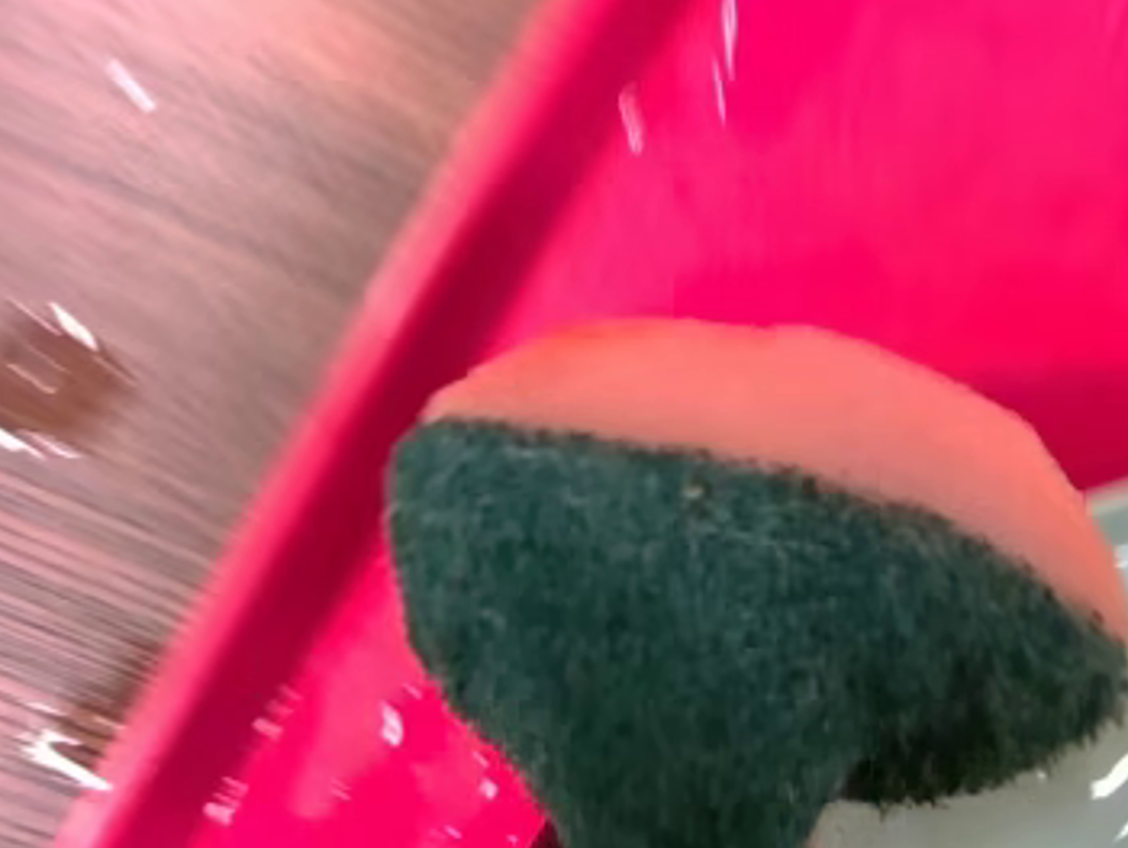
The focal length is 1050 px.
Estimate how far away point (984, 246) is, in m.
0.148
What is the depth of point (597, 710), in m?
0.070
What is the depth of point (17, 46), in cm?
13.4
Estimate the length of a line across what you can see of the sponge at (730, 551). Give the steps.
Physical size: about 4.4 cm
Endpoints: (578, 331), (904, 803)
Size in pixels = sqrt((904 - 578)^2 + (803 - 331)^2) = 574 px
